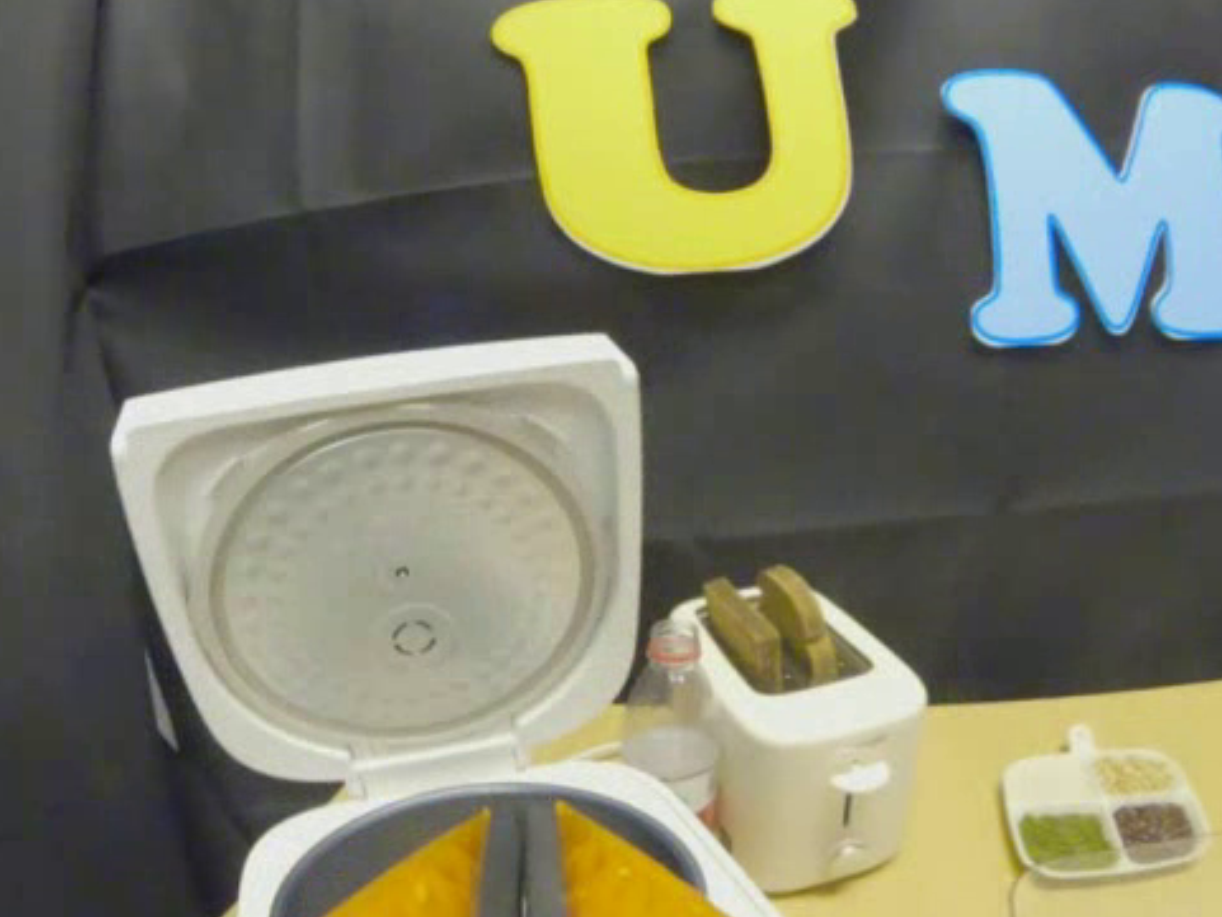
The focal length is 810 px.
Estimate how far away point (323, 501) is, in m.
0.390
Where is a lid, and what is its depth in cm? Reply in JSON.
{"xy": [379, 501], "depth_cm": 39.6}
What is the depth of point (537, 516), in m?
0.417
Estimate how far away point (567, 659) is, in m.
0.457
